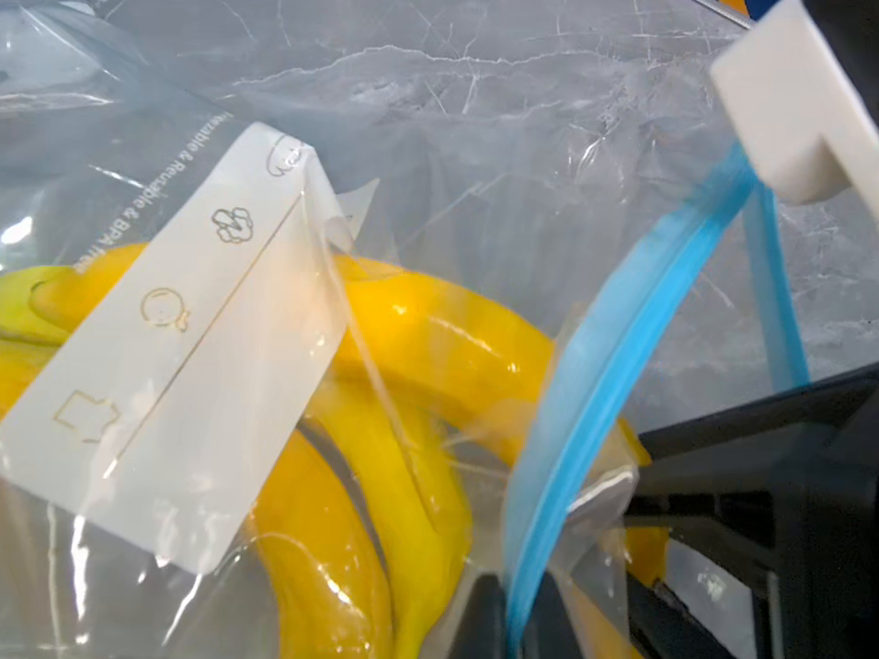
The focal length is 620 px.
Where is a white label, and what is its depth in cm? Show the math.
Pixel: (146, 431)
Edges: (113, 288), (310, 396)
Span in pixels = √((310 − 113)² + (396 − 288)²) = 225 px
Real span ≈ 5.6 cm
Depth = focal length × real span ÷ span in pixels = 620 × 5.6 ÷ 225 = 15.4 cm
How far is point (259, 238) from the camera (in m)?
0.174
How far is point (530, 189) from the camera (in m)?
0.297
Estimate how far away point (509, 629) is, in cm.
8.3
